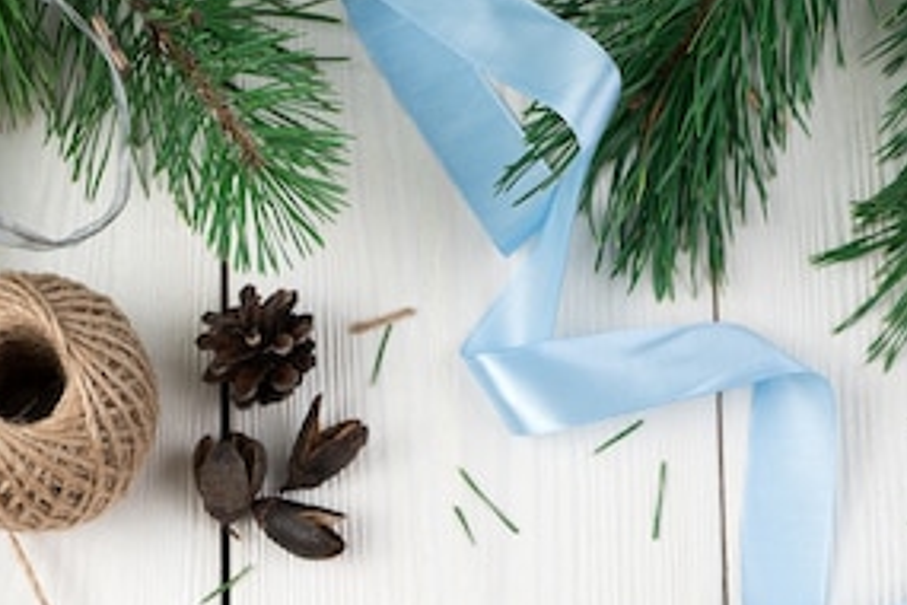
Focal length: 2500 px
Q1. Before I do anything, I need to know how wide the pine cone at pixel (259, 348) is. No need to be exact.
A1. 35 millimeters

Q2. Using depth, how far is the pine cone at pixel (259, 348) from the ball of jute twine at pixel (27, 402)? No need to be exact.
A2. 68 millimeters

